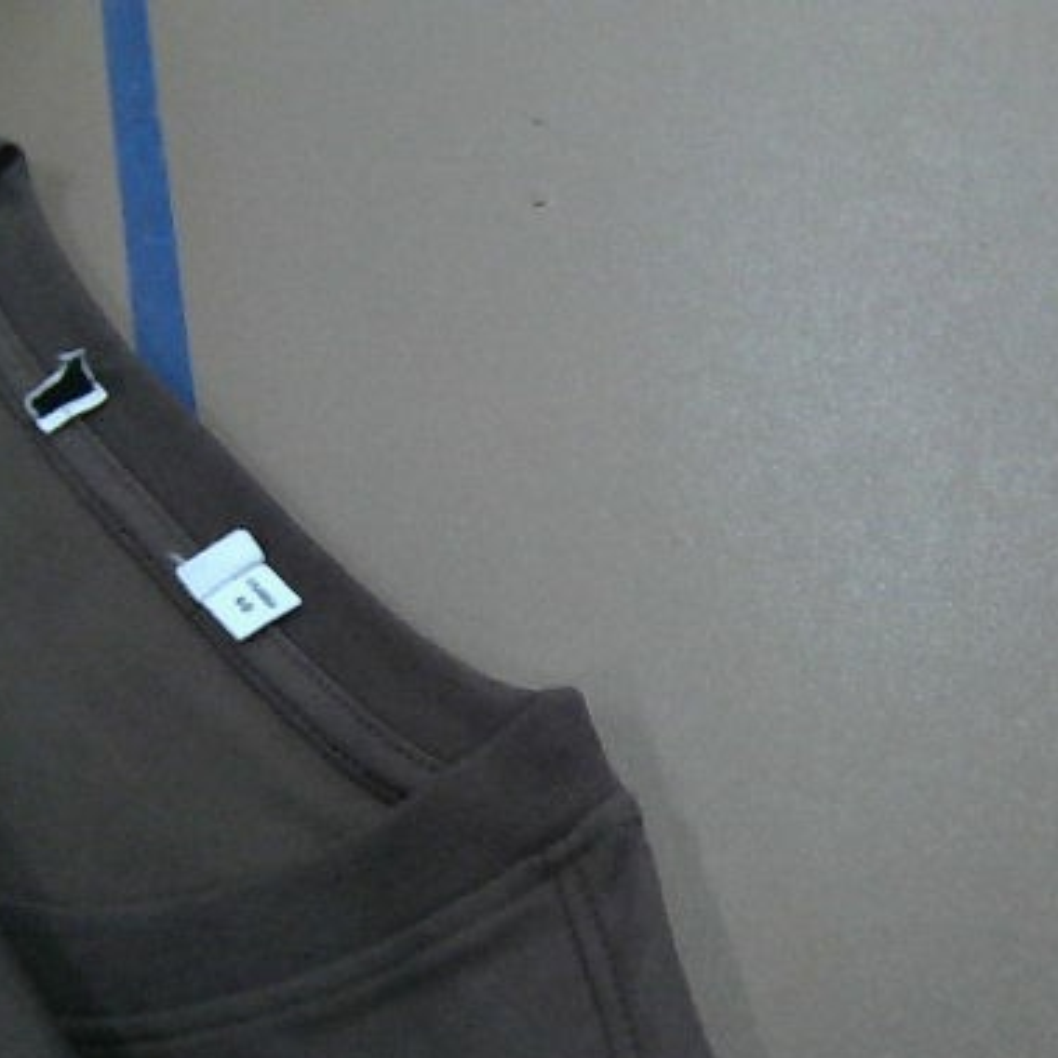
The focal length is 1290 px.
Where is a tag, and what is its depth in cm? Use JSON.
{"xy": [233, 579], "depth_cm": 21.1}
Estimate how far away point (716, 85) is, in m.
0.250
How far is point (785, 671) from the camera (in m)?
0.196
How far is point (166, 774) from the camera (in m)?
0.200
